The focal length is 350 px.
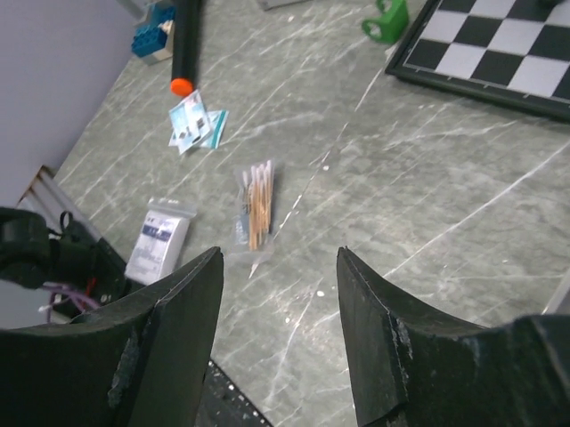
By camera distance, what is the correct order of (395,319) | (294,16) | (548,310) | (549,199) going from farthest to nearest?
1. (294,16)
2. (549,199)
3. (548,310)
4. (395,319)

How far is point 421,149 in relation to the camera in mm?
362

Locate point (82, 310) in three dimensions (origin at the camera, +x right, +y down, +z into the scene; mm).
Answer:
(-309, 147, 513)

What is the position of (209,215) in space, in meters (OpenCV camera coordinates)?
(-0.108, 0.005, 0.465)

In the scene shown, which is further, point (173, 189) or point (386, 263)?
point (173, 189)

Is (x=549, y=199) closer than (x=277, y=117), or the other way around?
(x=549, y=199)

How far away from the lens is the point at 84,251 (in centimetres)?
51.1

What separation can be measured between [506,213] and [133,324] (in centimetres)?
32.8

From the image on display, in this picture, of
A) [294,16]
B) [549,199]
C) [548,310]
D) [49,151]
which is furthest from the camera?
[49,151]

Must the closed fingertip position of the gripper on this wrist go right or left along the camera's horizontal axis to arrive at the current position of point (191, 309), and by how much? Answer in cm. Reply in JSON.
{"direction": "left", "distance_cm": 2.4}

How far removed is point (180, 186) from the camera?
50.7cm

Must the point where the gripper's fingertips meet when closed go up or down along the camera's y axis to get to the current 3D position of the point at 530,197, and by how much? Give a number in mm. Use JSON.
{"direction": "up", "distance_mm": 30}

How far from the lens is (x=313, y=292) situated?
0.367 meters

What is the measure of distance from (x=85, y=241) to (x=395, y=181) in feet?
1.566

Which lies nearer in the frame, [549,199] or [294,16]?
[549,199]

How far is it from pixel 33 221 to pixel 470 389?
53.4 cm

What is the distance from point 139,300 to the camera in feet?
0.292

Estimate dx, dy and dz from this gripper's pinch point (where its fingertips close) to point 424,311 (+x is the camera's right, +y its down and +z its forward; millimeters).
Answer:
(36, 5, -68)

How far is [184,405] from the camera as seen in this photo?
97 millimetres

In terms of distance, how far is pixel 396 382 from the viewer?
0.208ft

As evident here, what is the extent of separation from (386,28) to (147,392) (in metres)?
0.433

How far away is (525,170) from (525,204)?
32mm

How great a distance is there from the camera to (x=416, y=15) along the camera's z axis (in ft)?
1.352

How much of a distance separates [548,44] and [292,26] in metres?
0.320

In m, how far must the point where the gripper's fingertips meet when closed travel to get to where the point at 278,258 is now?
0.252

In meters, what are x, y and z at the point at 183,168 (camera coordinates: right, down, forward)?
(-0.159, -0.063, 0.515)

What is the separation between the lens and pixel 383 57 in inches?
16.45
